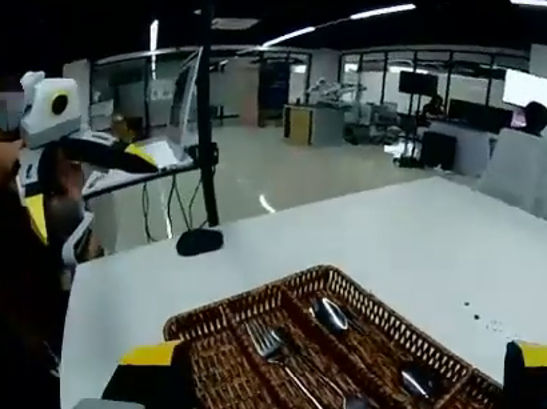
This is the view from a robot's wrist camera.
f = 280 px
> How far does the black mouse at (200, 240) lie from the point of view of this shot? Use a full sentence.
The depth of the black mouse at (200, 240) is 1.8ft.
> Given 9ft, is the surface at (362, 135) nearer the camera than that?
No.
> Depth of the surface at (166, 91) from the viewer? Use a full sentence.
The camera is separated from the surface at (166, 91) by 19.3ft.
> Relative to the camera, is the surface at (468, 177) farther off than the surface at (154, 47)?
No.
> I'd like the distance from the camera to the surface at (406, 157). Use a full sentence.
The surface at (406, 157) lies at roughly 13.7ft from the camera.
